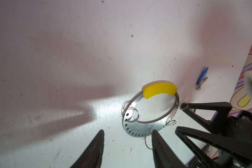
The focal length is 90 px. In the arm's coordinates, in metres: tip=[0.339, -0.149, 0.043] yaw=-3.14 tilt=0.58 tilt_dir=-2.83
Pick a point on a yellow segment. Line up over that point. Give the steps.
Yellow segment: at (159, 89)
Where the gripper would land: (113, 118)
Gap right in the image ~ 0.082 m
Gap up in the image ~ 0.021 m
Image right, in the arm's axes = (cos(yaw), sin(yaw)) = (cos(-3.14), sin(-3.14)) = (-1.000, -0.002)
Image up, in the arm's axes = (-sin(yaw), cos(yaw)) = (0.002, -1.000)
Move = gap right * image right + gap up * image up = 0.082 * (-1.000, -0.002) + 0.021 * (0.002, -1.000) = (-0.082, -0.021) m
Target = tip + move = (0.339, -0.149) + (-0.082, -0.021) = (0.257, -0.170) m
Distance to move = sqrt((-0.082)**2 + (-0.021)**2) = 0.085 m
Lined up before the move (within 0.02 m)? 0.085 >= 0.02, so no
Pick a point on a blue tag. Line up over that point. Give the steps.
Blue tag: at (202, 76)
Where the gripper would land: (113, 118)
Gap right in the image ~ 0.228 m
Gap up in the image ~ 0.024 m
Image right, in the arm's axes = (cos(yaw), sin(yaw)) = (cos(-3.14), sin(-3.14)) = (-1.000, -0.002)
Image up, in the arm's axes = (-sin(yaw), cos(yaw)) = (0.002, -1.000)
Move = gap right * image right + gap up * image up = 0.228 * (-1.000, -0.002) + 0.024 * (0.002, -1.000) = (-0.228, -0.024) m
Target = tip + move = (0.339, -0.149) + (-0.228, -0.024) = (0.111, -0.173) m
Distance to move = sqrt((-0.228)**2 + (-0.024)**2) = 0.229 m
Lined up before the move (within 0.02 m)? 0.229 >= 0.02, so no
